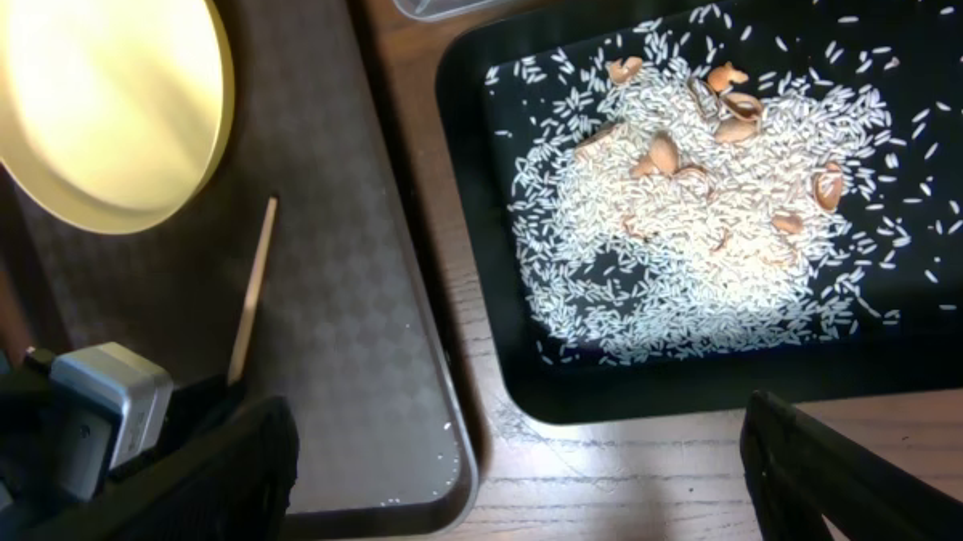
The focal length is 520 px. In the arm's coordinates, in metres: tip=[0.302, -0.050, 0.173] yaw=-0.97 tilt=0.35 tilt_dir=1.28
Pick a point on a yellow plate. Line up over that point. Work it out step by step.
Yellow plate: pixel (116, 56)
Where the gripper would land: (588, 263)
Offset right in the picture ≈ -0.287 m
Offset up in the picture ≈ 0.113 m
Picture right, in the arm's axes = (cos(yaw), sin(yaw)) = (cos(-0.97), sin(-0.97)) = (0.565, -0.825)
Picture up, in the arm's axes = (-sin(yaw), cos(yaw)) = (0.825, 0.565)
Move = offset right · picture right + offset up · picture up = -0.287 · (0.565, -0.825) + 0.113 · (0.825, 0.565) = (-0.069, 0.301) m
Target = tip + move = (0.302, -0.050) + (-0.069, 0.301) = (0.233, 0.251) m
Distance to move = √((-0.069)² + 0.301²) = 0.309 m
Lined up before the move (within 0.02 m)? 0.309 ≥ 0.02, so no
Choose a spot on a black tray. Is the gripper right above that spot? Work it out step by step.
Black tray: pixel (954, 349)
Where the gripper would land: (588, 263)
Offset right in the picture ≈ 0.164 m
Offset up in the picture ≈ -0.028 m
Picture right, in the arm's axes = (cos(yaw), sin(yaw)) = (cos(-0.97), sin(-0.97)) = (0.565, -0.825)
Picture up, in the arm's axes = (-sin(yaw), cos(yaw)) = (0.825, 0.565)
Move = offset right · picture right + offset up · picture up = 0.164 · (0.565, -0.825) + (-0.028) · (0.825, 0.565) = (0.070, -0.151) m
Target = tip + move = (0.302, -0.050) + (0.070, -0.151) = (0.372, -0.201) m
Distance to move = √(0.070² + (-0.151)²) = 0.166 m
Lined up (within 0.02 m)? 0.166 ≥ 0.02, so no
